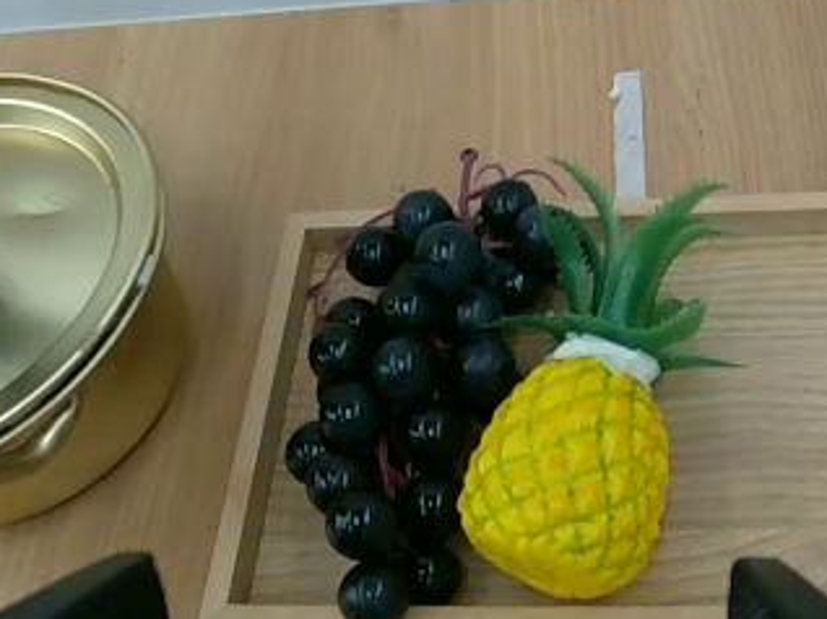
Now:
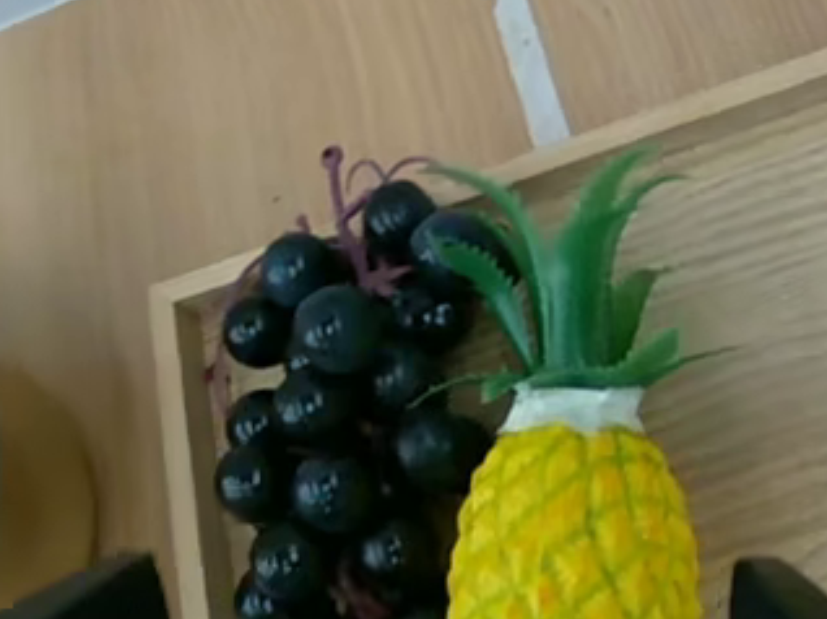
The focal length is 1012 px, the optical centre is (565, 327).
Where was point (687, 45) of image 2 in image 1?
[754, 171]
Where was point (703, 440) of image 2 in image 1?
[687, 442]
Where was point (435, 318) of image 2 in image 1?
[514, 284]
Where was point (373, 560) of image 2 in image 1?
[416, 431]
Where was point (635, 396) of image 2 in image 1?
[654, 368]
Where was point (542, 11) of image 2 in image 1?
[651, 119]
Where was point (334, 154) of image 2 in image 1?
[471, 154]
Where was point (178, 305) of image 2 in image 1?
[308, 232]
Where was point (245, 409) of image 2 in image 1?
[346, 306]
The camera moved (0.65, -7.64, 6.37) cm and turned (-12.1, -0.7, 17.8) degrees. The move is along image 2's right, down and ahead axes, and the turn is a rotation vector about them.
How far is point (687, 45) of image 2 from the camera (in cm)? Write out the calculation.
Same point in image 1: (754, 171)
Lens distortion: small
Without the rotation = (754, 171) rotated by (12.1, 0.7, -17.8) degrees = (684, -113)
Shift in y = -113 - 45 = -158 px
Pixels from centre = -113 - 327 = -440 px
Depth = (focal length × move down - pixels from centre × move ahead) / shift = (1012 × (-7.64) - (-440) × 6.37) / (-158) = (-7731.68 - (-2802.8)) / (-158) = -4928.88 / (-158) = 31.2 cm
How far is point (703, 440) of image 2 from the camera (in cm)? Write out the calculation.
Same point in image 1: (687, 442)
Lens distortion: small
Without the rotation = (687, 442) rotated by (12.1, 0.7, -17.8) degrees = (696, 186)
Shift in y = 186 - 440 = -254 px
Pixels from centre = 186 - 327 = -141 px
Depth = (focal length × move down - pixels from centre × move ahead) / shift = (1012 × (-7.64) - (-141) × 6.37) / (-254) = (-7731.68 - (-898.17)) / (-254) = -6833.51 / (-254) = 26.9 cm
